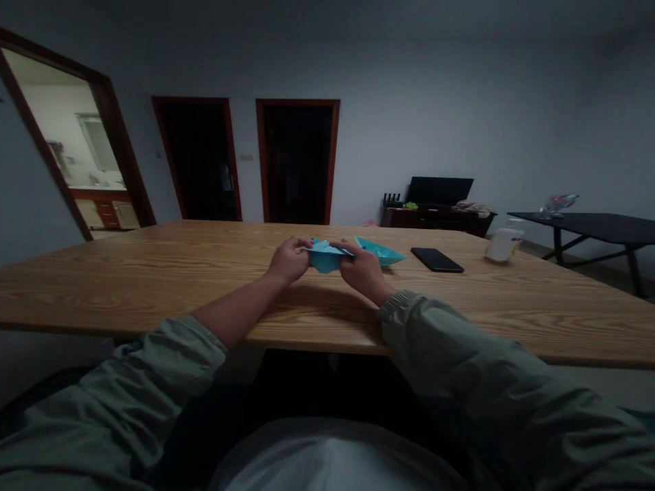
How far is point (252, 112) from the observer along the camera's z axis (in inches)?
82.07

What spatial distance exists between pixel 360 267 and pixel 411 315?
0.370ft

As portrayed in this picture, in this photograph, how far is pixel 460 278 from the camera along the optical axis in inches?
20.20

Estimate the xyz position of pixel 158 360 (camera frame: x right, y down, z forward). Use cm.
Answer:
(-16.8, 15.1, 20.5)

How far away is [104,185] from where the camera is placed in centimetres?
261.9

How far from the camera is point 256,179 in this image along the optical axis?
2.393m

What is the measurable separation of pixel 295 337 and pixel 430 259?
45.4 cm

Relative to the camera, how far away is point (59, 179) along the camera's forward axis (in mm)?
1322

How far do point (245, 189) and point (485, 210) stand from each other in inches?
108.38

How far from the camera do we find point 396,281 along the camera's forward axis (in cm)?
48.3

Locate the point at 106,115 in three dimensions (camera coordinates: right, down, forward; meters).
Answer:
(-1.777, -1.382, 1.575)

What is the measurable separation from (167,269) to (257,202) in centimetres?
222.6

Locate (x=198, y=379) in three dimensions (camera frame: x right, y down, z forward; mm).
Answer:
(-133, 183, 216)

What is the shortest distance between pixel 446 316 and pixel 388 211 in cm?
240.6

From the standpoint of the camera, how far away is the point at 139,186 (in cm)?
201.6

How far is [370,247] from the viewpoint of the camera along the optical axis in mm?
572

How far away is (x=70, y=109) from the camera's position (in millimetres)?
1809
